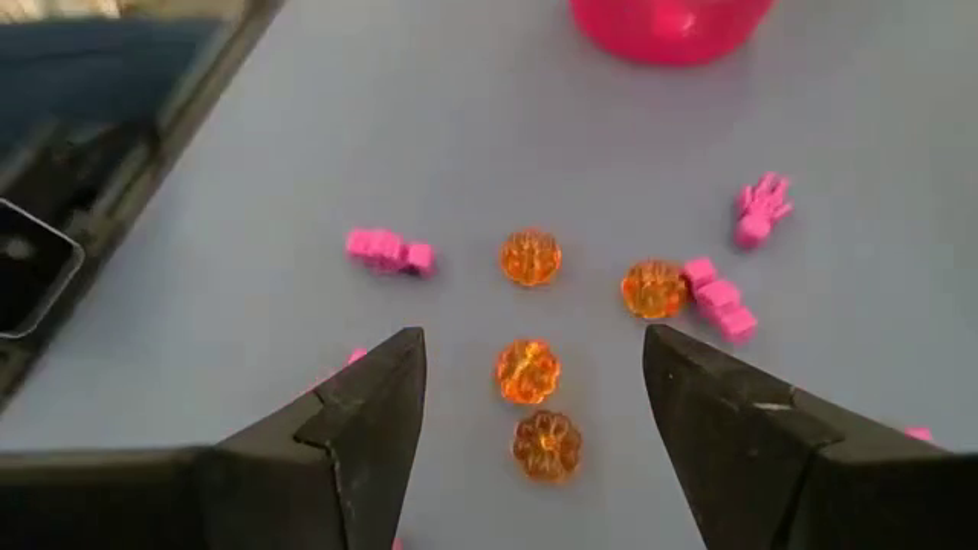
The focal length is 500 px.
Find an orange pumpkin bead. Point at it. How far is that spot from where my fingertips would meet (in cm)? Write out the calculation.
Where the fingertips would meet: pixel (535, 358), depth ≈ 10.9 cm
Orange pumpkin bead: pixel (547, 436), depth ≈ 17.2 cm
Forward = object depth - fingertip depth = 17.2 - 10.9 = 6.3 cm
Right of the fingertips ≈ 1.0 cm
Down from the fingertips ≈ 3.8 cm
Distance = √(forward² + right² + down²) = √(6.3² + 1.0² + 3.8²) = 7.4 cm
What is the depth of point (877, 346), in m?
0.183
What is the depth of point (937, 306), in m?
0.189
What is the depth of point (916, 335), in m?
0.184
